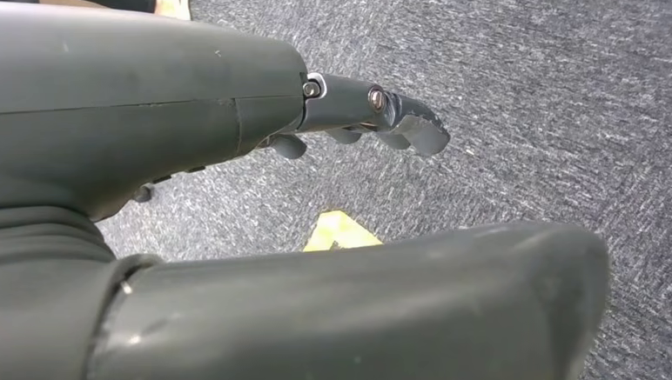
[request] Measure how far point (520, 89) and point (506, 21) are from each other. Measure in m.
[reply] Looks like 0.132 m.
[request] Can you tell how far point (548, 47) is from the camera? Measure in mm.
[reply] Estimated at 647 mm.
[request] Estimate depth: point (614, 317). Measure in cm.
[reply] The camera is 56.2 cm from point (614, 317).
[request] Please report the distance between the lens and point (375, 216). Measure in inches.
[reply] About 32.5 in.
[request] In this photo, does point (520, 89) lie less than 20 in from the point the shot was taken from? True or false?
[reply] false
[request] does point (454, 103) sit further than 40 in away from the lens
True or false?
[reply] false
